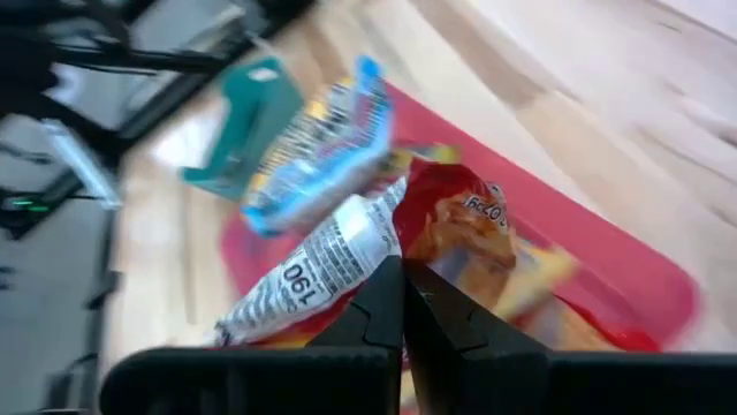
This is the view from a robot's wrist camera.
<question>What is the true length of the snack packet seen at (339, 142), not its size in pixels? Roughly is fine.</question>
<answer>0.11 m</answer>
